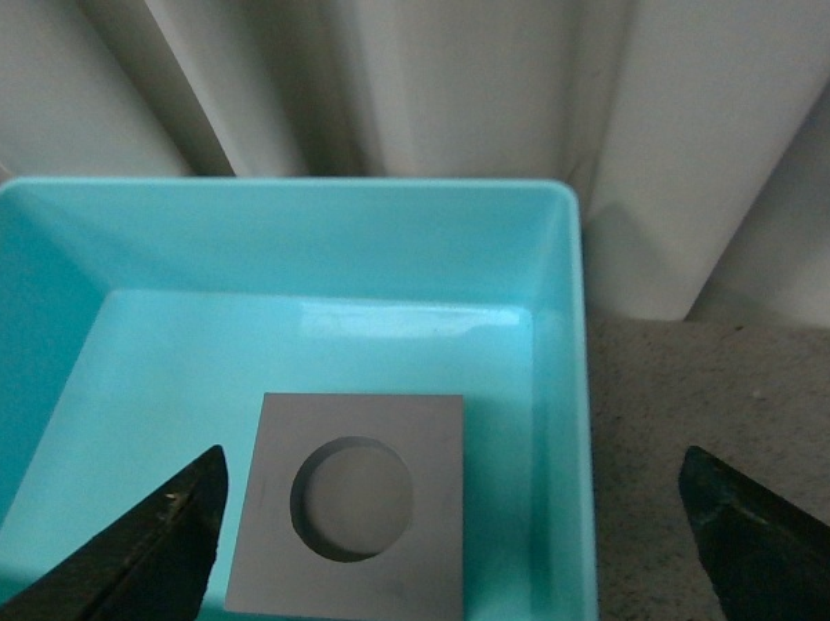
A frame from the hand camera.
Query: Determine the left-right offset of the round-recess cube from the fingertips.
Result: 0.029 m left
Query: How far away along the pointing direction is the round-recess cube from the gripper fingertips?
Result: ~0.083 m
